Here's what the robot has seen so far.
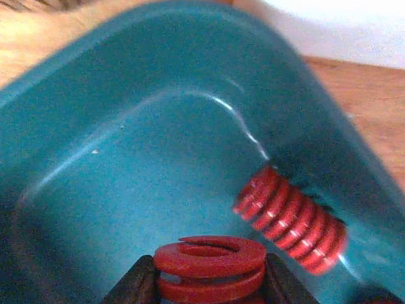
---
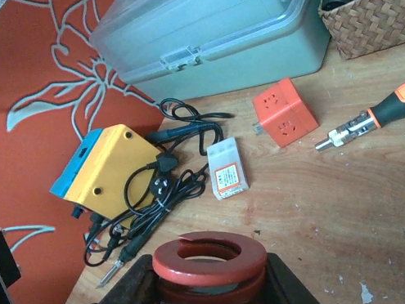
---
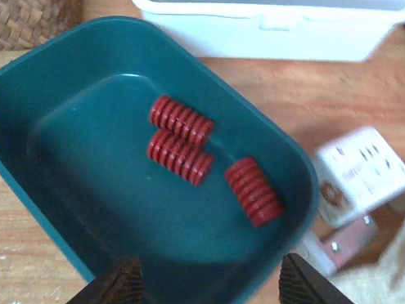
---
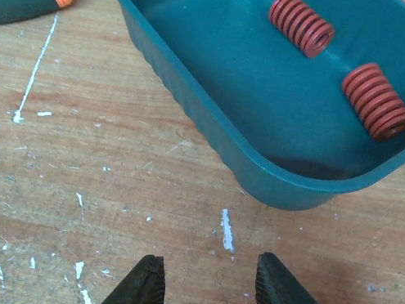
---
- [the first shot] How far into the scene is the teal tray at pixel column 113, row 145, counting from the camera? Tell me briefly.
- 16.7 cm.
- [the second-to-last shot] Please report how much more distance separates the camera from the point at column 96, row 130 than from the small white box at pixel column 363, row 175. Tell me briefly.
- Estimated 6.4 cm.
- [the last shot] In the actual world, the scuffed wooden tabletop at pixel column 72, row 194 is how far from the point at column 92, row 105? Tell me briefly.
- approx 7.3 cm
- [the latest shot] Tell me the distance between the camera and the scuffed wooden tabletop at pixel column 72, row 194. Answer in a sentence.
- I'd say 20.6 cm.
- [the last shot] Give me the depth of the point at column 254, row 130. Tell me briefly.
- Roughly 23.3 cm.
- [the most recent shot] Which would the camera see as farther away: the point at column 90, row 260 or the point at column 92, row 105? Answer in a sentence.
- The point at column 92, row 105 sits farther back.
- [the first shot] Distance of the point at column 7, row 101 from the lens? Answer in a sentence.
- I'd say 10.6 cm.
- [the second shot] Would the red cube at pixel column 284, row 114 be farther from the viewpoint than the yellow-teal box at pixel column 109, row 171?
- No.
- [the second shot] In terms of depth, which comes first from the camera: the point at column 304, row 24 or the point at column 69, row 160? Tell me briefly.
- the point at column 304, row 24
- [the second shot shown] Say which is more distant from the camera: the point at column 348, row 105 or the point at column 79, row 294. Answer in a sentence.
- The point at column 79, row 294 is more distant.
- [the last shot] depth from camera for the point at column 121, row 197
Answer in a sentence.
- The camera is 20.7 cm from the point at column 121, row 197.
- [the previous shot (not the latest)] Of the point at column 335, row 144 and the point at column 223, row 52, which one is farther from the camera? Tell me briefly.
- The point at column 223, row 52, by depth.
